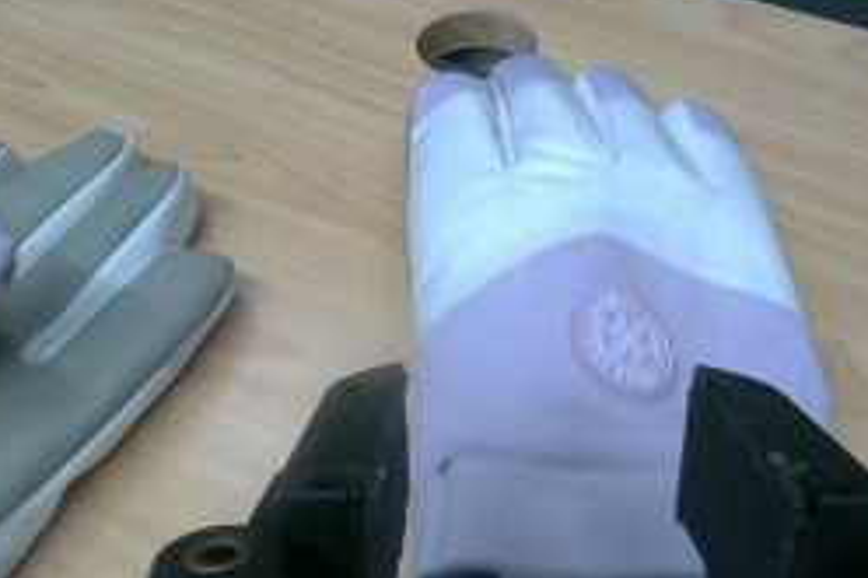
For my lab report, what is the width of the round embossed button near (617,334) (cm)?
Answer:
Somewhere near 2.8 centimetres.
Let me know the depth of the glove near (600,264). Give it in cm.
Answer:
About 19.3 centimetres from the camera.
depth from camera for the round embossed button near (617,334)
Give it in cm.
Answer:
Depth: 18.3 centimetres.
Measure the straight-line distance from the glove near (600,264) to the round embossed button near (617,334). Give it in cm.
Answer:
2.1 centimetres
